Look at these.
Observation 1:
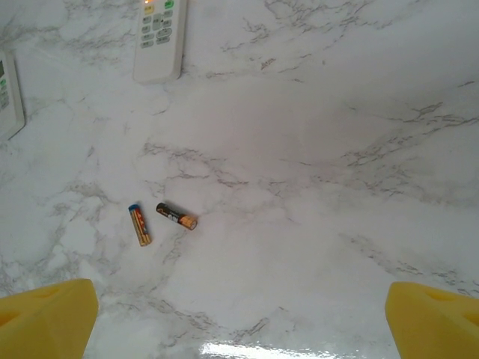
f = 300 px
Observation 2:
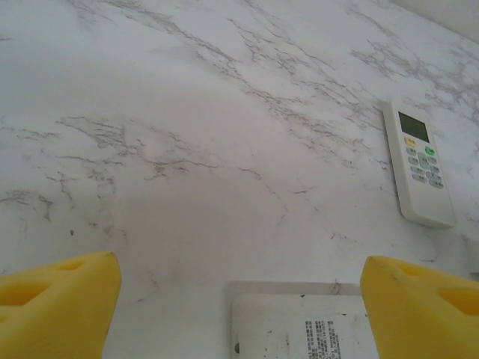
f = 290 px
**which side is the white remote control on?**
right

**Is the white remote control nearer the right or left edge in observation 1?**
left

